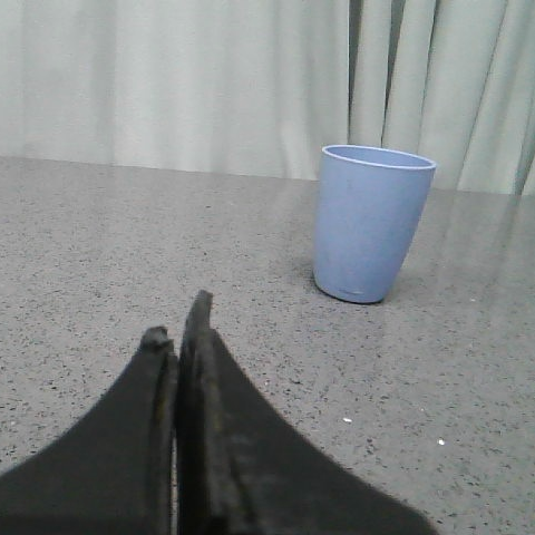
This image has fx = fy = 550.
The longest side of the blue cup is approximately 12.2 cm.
The physical width of the blue cup comes out to 6.8 cm.
